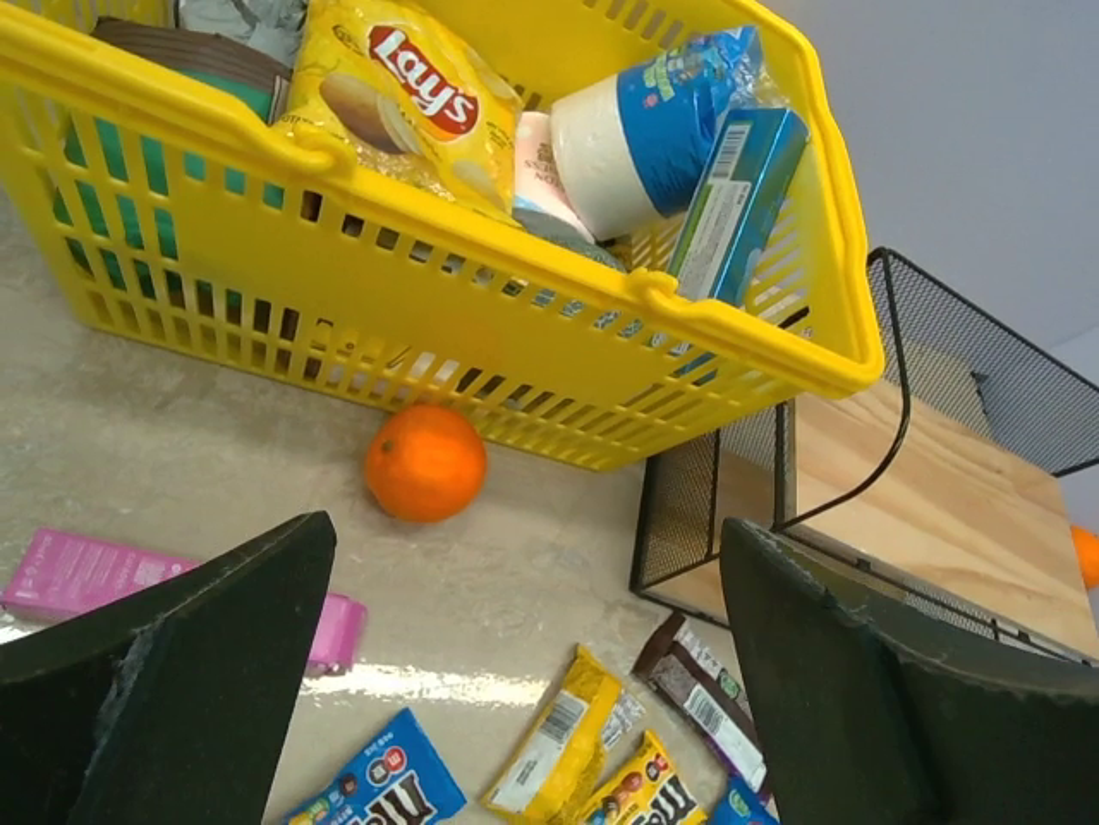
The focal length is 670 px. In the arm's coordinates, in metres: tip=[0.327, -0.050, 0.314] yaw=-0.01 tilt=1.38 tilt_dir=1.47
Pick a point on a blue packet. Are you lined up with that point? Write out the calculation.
Blue packet: pixel (399, 782)
Where the gripper would land if lowered vertically: (312, 693)
Gap right in the image ~ 0.052 m
Gap up in the image ~ -0.045 m
Image right, in the arm's axes = (cos(yaw), sin(yaw)) = (cos(-0.01), sin(-0.01)) = (1.000, -0.010)
Image up, in the arm's axes = (-sin(yaw), cos(yaw)) = (0.010, 1.000)
Move = gap right * image right + gap up * image up = 0.052 * (1.000, -0.010) + (-0.045) * (0.010, 1.000) = (0.052, -0.046) m
Target = tip + move = (0.327, -0.050) + (0.052, -0.046) = (0.379, -0.096) m
Length of the move = sqrt(0.052**2 + (-0.046)**2) = 0.069 m
Lined up (within 0.02 m)? 0.069 >= 0.02, so no
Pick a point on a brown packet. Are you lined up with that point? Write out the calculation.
Brown packet: pixel (677, 666)
Where the gripper would land if lowered vertically: (312, 693)
Gap right in the image ~ 0.249 m
Gap up in the image ~ 0.031 m
Image right, in the arm's axes = (cos(yaw), sin(yaw)) = (cos(-0.01), sin(-0.01)) = (1.000, -0.010)
Image up, in the arm's axes = (-sin(yaw), cos(yaw)) = (0.010, 1.000)
Move = gap right * image right + gap up * image up = 0.249 * (1.000, -0.010) + 0.031 * (0.010, 1.000) = (0.249, 0.029) m
Target = tip + move = (0.327, -0.050) + (0.249, 0.029) = (0.576, -0.021) m
Length of the move = sqrt(0.249**2 + 0.029**2) = 0.251 m
Lined up (within 0.02 m)? 0.251 >= 0.02, so no
